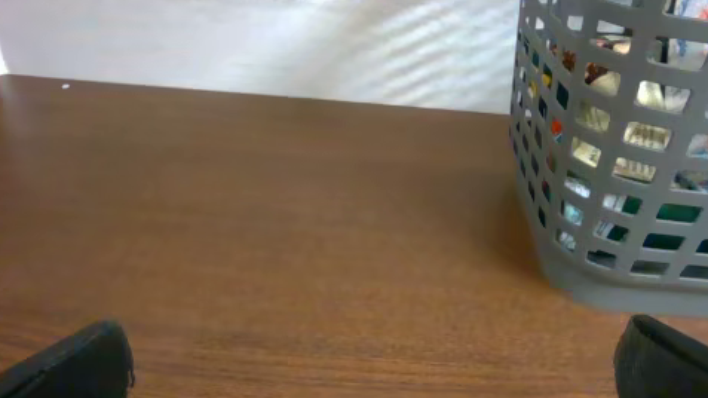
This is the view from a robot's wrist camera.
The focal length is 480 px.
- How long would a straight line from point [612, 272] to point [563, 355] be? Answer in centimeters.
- 6.2 cm
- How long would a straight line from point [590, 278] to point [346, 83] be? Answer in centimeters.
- 39.2 cm
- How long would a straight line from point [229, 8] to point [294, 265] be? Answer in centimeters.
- 36.4 cm
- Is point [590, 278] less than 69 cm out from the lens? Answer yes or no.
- Yes
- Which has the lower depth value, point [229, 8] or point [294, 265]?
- Point [294, 265]
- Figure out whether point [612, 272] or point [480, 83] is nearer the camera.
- Point [612, 272]
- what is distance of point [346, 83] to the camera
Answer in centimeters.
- 61.0 cm
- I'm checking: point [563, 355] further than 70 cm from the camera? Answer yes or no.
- No
